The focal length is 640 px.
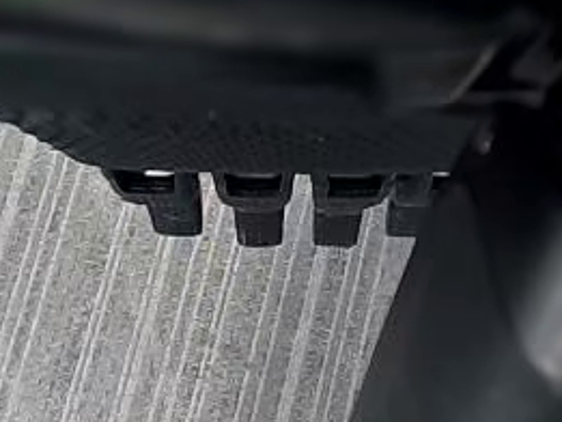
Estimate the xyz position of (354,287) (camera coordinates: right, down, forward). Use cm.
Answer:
(7.5, 7.7, 65.5)

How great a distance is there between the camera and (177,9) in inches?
2.18

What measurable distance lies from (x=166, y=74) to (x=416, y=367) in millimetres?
35

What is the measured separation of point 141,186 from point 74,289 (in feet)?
1.837

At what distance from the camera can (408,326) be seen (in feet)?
0.202

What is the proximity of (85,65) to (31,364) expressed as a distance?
24.49 inches

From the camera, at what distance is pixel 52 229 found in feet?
2.173

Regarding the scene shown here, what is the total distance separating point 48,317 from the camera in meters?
0.633

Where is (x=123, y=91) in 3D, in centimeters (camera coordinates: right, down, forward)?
(-1.5, -1.1, 6.5)

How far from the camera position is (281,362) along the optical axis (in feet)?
2.056

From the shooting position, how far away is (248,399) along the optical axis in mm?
614

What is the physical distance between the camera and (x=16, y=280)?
2.112ft

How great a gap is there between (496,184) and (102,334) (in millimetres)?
618

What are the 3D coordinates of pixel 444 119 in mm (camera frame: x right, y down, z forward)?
(16, -9, 66)

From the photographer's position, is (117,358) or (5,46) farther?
(117,358)

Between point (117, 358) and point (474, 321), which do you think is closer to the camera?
point (474, 321)

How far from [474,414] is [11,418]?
0.641 m

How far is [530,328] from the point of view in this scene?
48 millimetres

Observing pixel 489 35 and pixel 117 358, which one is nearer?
pixel 489 35

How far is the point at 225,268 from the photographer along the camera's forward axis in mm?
656

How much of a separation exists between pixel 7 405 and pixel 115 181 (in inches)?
22.75
